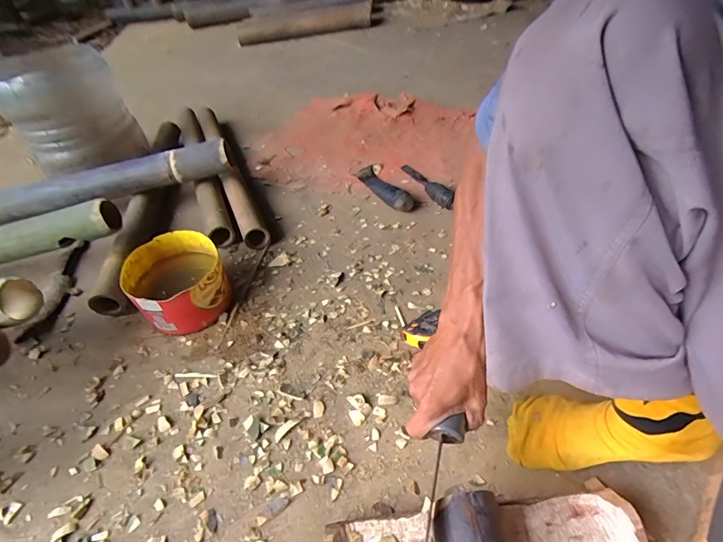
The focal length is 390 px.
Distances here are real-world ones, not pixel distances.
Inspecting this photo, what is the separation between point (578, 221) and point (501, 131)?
2.67 inches

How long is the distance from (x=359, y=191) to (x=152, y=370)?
1.711 feet

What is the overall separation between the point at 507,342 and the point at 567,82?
22.4cm

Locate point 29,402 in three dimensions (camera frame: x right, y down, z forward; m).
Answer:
(-0.487, 0.192, 0.578)

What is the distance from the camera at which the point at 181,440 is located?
0.523 m

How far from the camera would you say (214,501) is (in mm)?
472

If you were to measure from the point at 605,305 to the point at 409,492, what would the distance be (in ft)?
1.082

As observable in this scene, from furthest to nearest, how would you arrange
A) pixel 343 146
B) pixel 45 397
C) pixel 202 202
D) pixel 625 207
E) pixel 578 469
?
1. pixel 343 146
2. pixel 202 202
3. pixel 45 397
4. pixel 578 469
5. pixel 625 207

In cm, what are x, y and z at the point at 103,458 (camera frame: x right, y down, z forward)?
(-33.6, 24.4, 51.2)

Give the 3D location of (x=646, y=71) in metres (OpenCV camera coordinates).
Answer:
(0.122, -0.086, 0.169)

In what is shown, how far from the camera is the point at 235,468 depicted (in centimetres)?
49.6

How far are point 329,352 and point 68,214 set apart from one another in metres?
0.490

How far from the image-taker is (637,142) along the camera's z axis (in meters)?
0.182

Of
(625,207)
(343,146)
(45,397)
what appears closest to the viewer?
(625,207)

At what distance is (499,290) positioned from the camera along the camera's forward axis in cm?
31.5

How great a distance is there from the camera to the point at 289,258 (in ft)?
2.437

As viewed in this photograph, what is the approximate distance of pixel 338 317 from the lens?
649 mm

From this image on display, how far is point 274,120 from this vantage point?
1.229m

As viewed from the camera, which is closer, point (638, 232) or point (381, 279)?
point (638, 232)

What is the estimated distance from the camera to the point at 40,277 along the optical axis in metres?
0.804

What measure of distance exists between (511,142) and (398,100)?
90.5 cm

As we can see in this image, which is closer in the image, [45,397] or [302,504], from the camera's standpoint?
[302,504]
